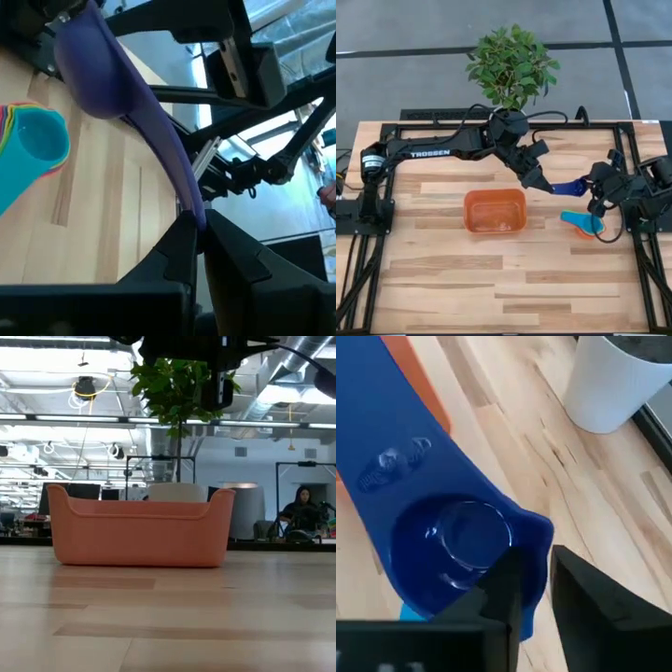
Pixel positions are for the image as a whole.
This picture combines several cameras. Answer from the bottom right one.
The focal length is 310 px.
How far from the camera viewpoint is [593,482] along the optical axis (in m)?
0.42

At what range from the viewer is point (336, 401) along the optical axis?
0.11 metres

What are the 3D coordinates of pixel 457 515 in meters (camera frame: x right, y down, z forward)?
(-0.018, 0.004, 0.117)

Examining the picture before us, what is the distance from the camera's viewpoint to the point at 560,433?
44.8 centimetres

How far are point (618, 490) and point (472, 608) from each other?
1.289 feet

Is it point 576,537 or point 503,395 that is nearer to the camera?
point 576,537

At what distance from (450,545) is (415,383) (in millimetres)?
313

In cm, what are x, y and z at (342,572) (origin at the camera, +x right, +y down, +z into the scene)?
(-16.7, 7.0, 32.0)

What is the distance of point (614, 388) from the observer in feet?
1.21

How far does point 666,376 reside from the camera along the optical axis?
344 millimetres

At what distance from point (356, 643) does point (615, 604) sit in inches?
1.98

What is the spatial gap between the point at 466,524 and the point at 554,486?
0.30m

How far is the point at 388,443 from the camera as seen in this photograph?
11.0 cm

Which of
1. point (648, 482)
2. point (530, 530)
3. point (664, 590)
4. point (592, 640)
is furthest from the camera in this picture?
point (648, 482)

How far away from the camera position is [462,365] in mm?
481

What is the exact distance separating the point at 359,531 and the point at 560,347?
443mm

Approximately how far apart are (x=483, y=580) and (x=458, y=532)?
0.04m

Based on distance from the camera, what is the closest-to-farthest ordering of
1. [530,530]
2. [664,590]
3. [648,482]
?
[530,530], [664,590], [648,482]

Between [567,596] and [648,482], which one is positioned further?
[648,482]

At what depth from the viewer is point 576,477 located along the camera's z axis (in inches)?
16.46

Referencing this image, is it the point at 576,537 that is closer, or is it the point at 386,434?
the point at 386,434

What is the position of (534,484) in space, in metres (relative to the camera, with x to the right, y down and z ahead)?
(0.040, -0.025, 0.403)

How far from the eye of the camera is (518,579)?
0.08m
